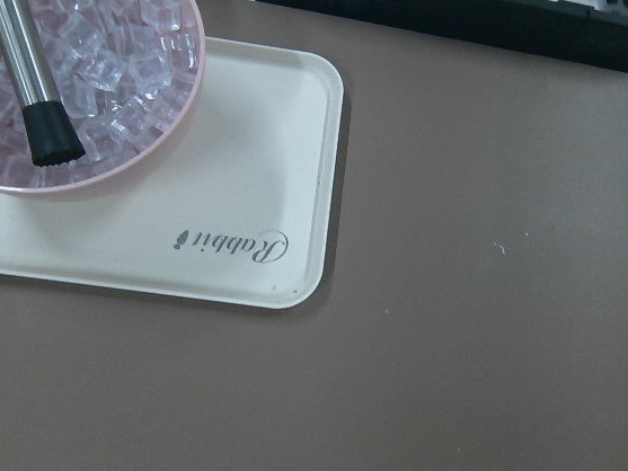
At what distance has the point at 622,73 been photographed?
484 millimetres

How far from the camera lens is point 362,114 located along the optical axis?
0.455 metres

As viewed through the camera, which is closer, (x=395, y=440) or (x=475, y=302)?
(x=395, y=440)

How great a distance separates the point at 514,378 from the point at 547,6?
313 millimetres

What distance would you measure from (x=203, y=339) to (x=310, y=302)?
3.34 inches

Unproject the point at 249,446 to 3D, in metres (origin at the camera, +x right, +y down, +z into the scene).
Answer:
(-0.046, 0.151, 0.375)

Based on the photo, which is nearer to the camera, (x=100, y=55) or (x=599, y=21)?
(x=100, y=55)

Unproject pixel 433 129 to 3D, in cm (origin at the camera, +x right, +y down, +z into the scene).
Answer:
(10.4, -9.3, 45.5)

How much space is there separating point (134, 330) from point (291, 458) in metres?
0.147

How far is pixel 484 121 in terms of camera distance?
460mm

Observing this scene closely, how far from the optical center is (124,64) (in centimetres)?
37.3

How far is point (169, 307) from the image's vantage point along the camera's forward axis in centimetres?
39.9

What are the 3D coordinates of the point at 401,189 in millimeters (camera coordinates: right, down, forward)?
(74, -38, 438)

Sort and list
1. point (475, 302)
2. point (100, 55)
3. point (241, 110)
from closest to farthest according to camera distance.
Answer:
point (100, 55) < point (475, 302) < point (241, 110)

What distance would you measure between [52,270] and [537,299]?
0.377m

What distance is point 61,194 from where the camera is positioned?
12.75 inches

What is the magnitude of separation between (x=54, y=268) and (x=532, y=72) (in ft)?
1.439

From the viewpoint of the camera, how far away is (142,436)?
0.373 metres

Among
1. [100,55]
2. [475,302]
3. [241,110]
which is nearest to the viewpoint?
[100,55]

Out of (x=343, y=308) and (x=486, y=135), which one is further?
(x=486, y=135)

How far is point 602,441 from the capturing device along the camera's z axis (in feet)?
1.282

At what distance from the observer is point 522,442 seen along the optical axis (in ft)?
1.271

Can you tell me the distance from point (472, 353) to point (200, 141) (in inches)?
10.89
